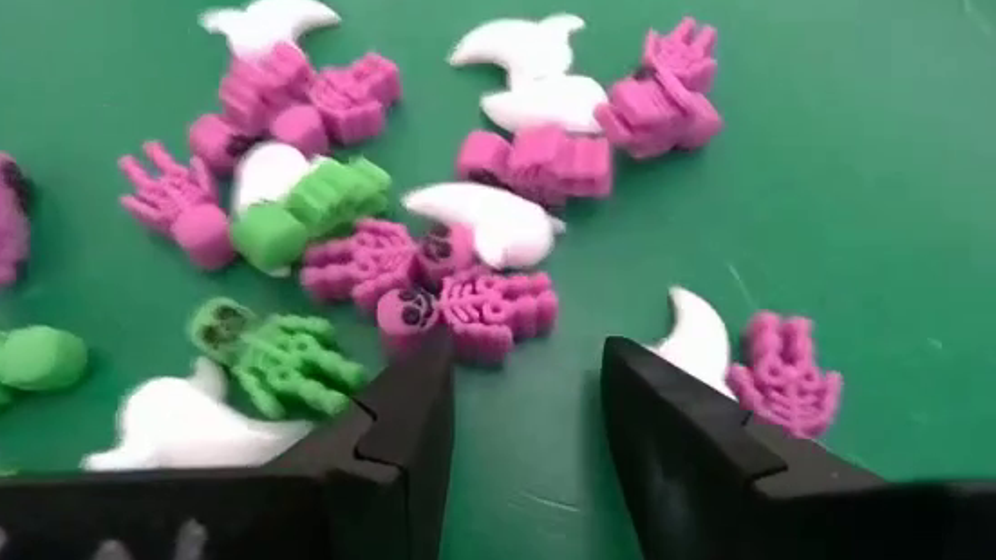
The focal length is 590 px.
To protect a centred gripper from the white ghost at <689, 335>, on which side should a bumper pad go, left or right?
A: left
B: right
B: right
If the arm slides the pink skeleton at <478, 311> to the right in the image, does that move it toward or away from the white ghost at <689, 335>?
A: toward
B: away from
A: toward
